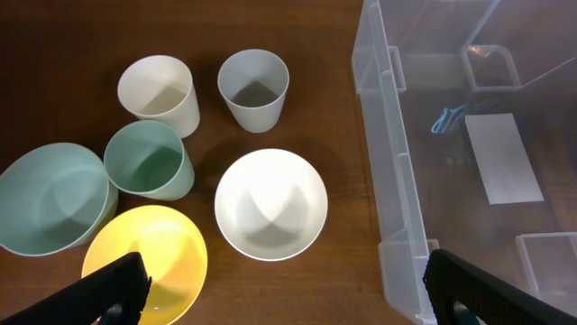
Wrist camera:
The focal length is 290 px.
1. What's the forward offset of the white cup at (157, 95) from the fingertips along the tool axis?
29.0 centimeters
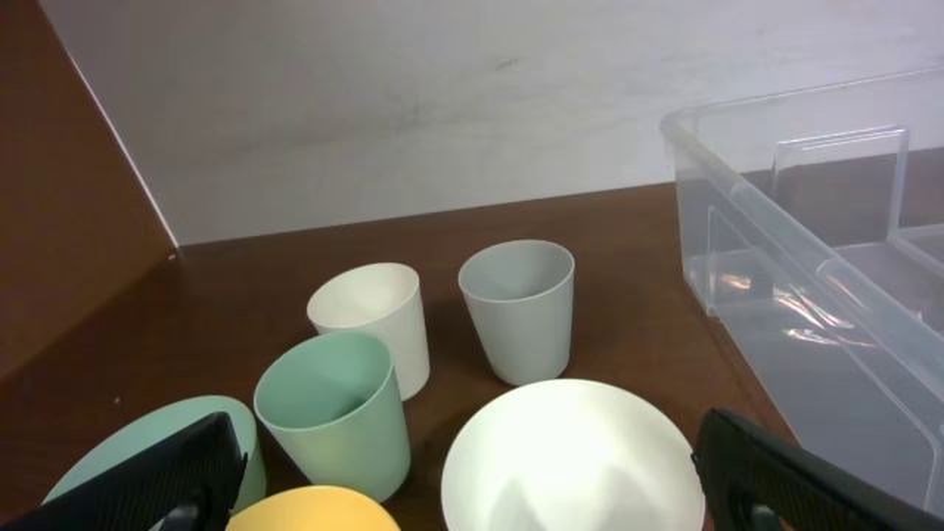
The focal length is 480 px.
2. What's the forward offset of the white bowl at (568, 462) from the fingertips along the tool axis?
12.8 centimeters
